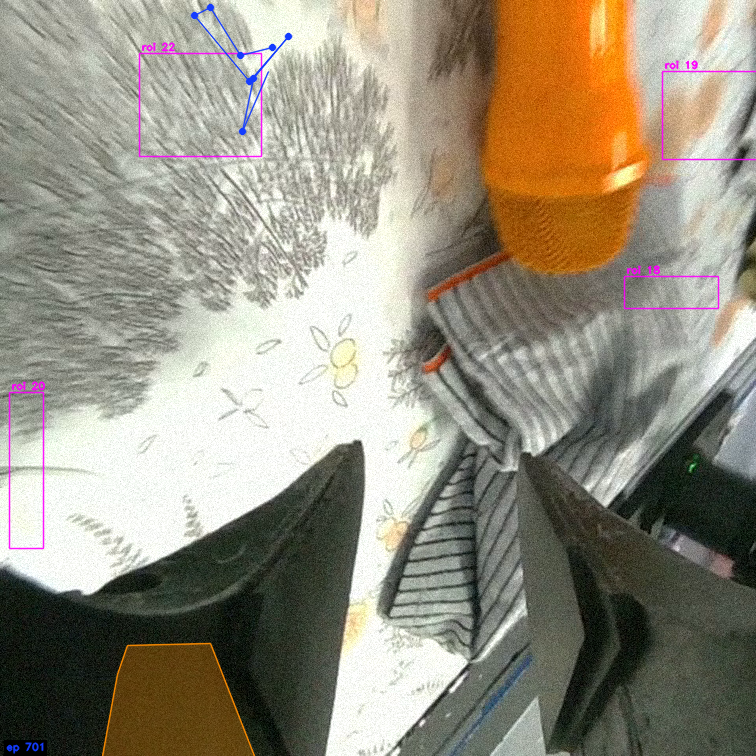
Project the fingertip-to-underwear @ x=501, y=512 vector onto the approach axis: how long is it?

Roughly 0.047 metres ahead of the tips.

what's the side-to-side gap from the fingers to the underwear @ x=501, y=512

For the underwear @ x=501, y=512: 0.020 metres right.

